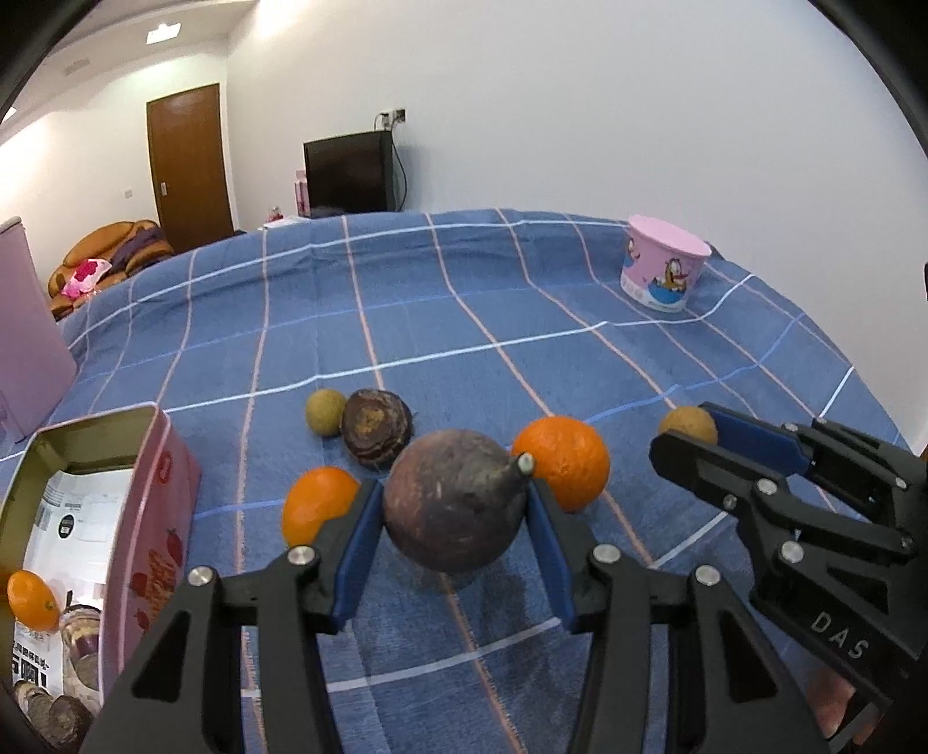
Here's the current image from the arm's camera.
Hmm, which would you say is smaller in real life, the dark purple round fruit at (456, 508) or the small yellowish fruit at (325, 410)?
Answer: The small yellowish fruit
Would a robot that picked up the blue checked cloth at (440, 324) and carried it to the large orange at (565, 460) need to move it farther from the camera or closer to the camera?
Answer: Closer
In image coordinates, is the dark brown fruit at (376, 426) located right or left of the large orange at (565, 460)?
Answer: Left
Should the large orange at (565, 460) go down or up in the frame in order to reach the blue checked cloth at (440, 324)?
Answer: Up
